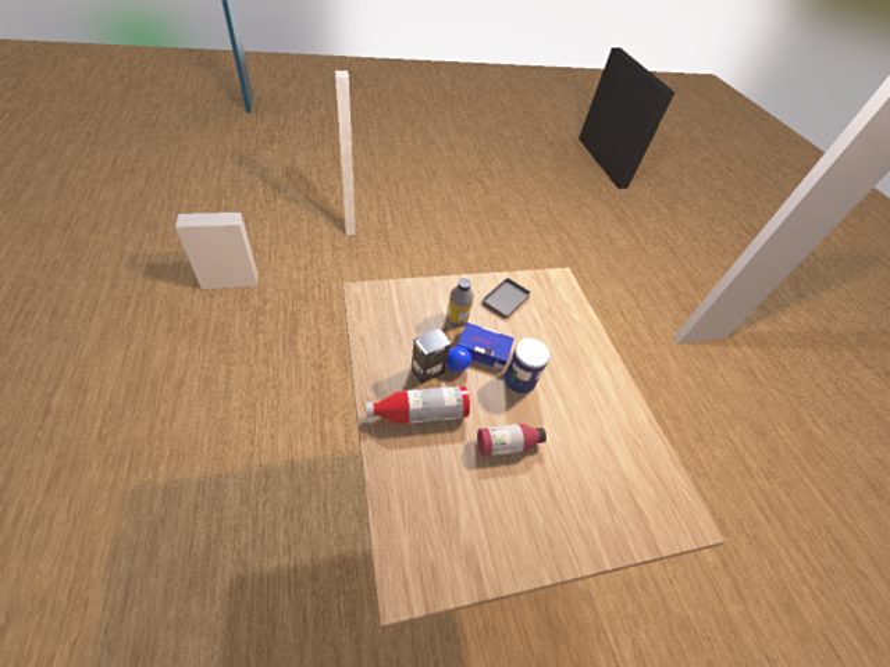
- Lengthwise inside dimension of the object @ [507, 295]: 5 in
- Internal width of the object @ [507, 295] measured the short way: 3 in
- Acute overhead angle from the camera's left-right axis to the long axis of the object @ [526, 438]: 10 degrees
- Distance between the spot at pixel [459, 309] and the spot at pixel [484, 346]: 4 in
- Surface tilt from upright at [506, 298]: 90 degrees
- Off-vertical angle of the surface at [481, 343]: 89 degrees
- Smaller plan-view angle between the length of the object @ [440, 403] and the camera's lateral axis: 10 degrees
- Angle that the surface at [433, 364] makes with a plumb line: 0 degrees
